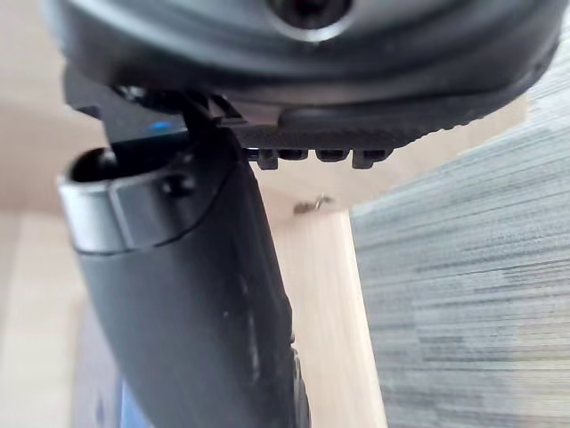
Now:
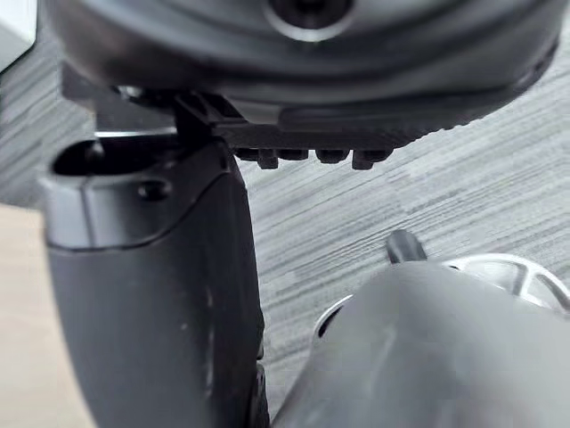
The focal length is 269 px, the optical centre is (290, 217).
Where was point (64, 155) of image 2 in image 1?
on the gripper
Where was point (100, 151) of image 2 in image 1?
on the gripper
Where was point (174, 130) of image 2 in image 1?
moved
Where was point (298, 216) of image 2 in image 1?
[523, 203]
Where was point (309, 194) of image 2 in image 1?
[544, 177]
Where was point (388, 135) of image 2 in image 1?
on the gripper
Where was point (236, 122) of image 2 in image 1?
on the gripper
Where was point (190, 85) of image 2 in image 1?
on the gripper
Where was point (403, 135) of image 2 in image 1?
on the gripper
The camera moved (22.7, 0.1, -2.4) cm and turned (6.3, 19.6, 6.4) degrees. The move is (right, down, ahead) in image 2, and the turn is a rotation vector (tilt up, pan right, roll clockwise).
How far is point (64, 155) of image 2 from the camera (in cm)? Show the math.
Same point in image 1: it moves with the camera, so can't triangulate
Estimated depth ≈ 5.0 cm
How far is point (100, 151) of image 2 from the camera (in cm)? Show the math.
Same point in image 1: it moves with the camera, so can't triangulate
Estimated depth ≈ 5.1 cm
